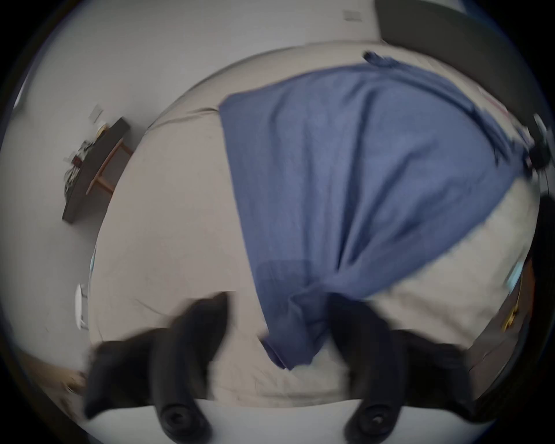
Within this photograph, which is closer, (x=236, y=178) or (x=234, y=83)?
(x=236, y=178)

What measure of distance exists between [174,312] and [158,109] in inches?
58.07

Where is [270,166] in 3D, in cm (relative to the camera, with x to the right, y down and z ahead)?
(-1.0, -7.6, 21.0)

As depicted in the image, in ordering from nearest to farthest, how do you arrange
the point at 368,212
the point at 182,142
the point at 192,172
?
1. the point at 368,212
2. the point at 192,172
3. the point at 182,142

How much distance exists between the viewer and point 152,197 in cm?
30.1

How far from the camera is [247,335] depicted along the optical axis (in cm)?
13.9

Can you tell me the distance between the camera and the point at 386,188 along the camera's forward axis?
143mm

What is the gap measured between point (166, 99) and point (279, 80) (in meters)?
1.108

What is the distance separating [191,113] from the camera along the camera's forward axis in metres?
0.478

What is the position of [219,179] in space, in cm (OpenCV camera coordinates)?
(-9.1, -6.7, 24.0)

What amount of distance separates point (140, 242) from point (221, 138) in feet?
0.880

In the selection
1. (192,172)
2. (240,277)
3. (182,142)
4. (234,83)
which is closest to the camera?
(240,277)

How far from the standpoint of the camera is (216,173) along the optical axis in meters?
0.249

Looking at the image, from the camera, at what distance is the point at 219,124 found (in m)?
0.331

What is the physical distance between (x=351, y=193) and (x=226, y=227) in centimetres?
14.8

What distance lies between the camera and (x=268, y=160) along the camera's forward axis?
0.709 ft

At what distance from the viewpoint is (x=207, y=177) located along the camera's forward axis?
25.3cm

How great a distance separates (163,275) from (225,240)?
0.121 m

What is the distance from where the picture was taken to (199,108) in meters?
0.470

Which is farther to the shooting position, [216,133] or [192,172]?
[216,133]

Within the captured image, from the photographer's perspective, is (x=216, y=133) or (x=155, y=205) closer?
(x=155, y=205)

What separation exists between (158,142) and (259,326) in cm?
68.6

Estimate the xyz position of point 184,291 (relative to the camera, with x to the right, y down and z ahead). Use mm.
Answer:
(-120, 89, 179)
